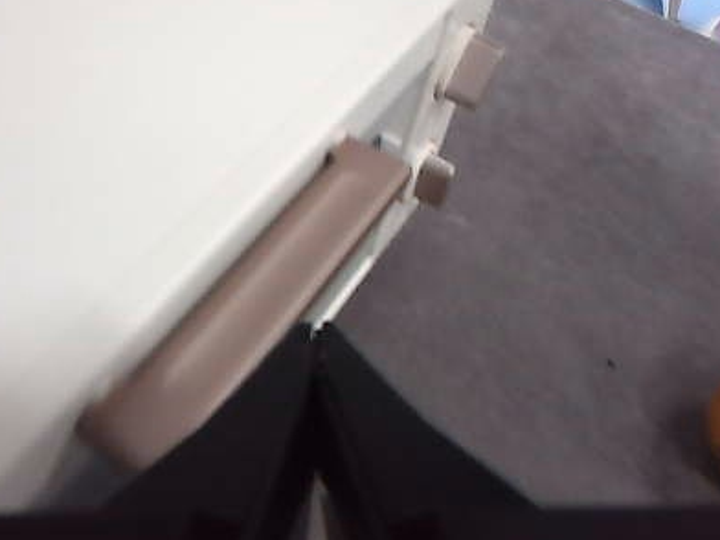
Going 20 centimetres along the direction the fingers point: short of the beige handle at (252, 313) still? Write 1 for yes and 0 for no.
0
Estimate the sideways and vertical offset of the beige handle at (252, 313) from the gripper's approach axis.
1.8 centimetres left, then 4.5 centimetres down
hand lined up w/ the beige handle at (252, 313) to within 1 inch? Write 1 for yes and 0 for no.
0
